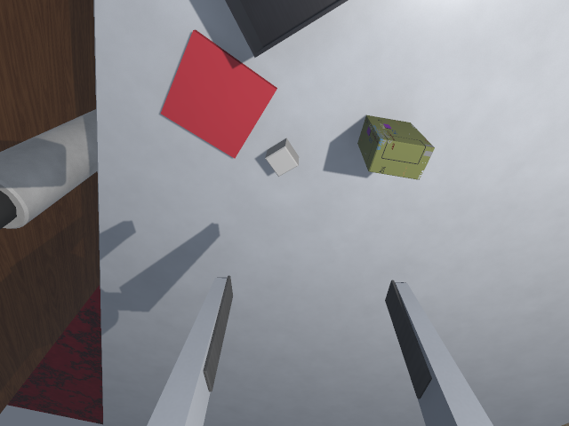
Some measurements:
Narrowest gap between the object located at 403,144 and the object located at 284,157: 6 cm
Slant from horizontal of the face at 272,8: 0 deg
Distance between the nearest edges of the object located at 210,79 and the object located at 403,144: 9 cm
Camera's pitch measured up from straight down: 35 deg
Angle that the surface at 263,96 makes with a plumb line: 90 deg
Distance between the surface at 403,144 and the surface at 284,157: 11 cm
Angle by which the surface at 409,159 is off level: 0 deg
